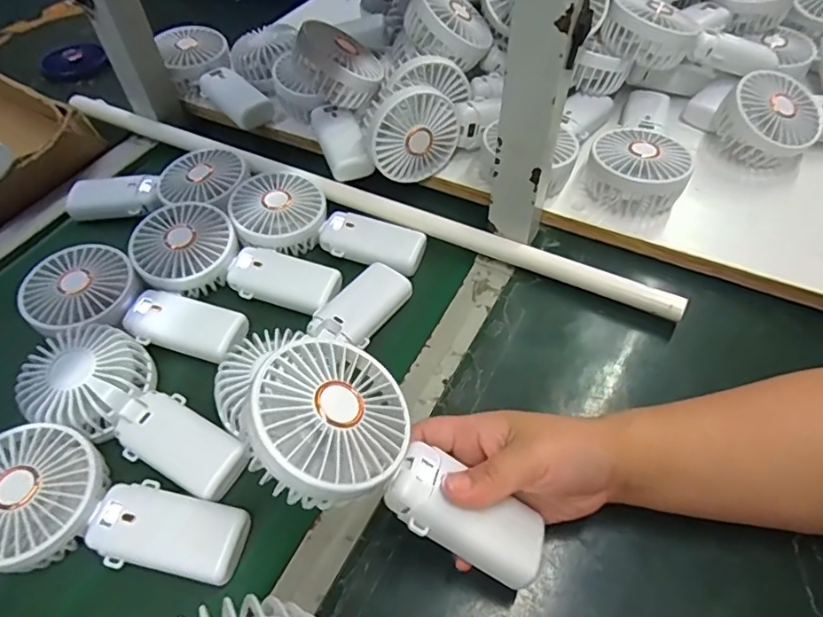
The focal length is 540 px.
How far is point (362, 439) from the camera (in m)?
0.285
